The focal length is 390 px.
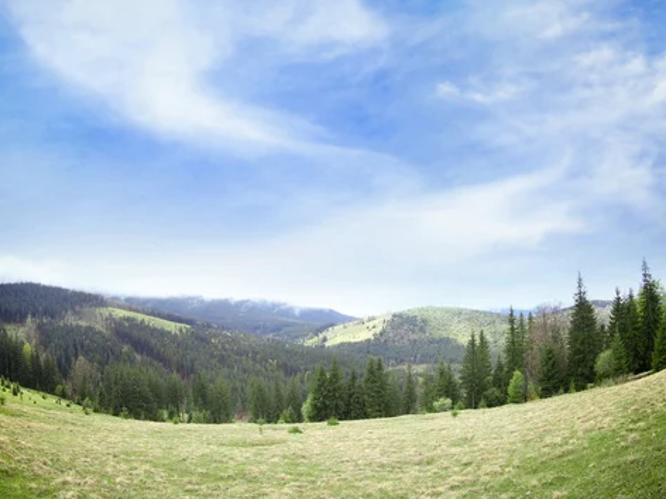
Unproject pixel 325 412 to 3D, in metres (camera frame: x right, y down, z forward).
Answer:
(-1.66, 33.21, 78.79)

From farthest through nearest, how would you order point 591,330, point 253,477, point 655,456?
point 591,330, point 253,477, point 655,456

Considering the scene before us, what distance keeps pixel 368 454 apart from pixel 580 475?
16.3 m

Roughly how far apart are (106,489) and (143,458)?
8747mm

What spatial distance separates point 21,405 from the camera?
47.4 metres

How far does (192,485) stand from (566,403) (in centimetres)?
3420

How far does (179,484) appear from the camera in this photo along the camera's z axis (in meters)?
22.7

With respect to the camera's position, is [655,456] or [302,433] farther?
[302,433]

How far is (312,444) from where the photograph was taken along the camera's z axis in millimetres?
36228

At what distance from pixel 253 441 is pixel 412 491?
20984 millimetres

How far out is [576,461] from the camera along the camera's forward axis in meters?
19.6

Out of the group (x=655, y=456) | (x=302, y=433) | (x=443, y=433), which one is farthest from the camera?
(x=302, y=433)

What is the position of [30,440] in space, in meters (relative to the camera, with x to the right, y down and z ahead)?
(-20.24, 12.82, 25.54)

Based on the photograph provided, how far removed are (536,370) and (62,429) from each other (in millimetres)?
75481

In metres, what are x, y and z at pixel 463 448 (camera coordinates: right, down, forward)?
(9.59, 14.79, 28.79)

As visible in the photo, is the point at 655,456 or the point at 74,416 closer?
the point at 655,456

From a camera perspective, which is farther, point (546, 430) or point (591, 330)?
point (591, 330)

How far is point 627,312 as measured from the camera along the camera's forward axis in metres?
67.1

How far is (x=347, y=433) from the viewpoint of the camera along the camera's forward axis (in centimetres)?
4281

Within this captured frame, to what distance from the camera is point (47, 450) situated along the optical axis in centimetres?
2422

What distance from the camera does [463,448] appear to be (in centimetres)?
2879

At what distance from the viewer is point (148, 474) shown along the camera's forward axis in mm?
23799

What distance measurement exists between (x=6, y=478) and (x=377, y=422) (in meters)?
43.1
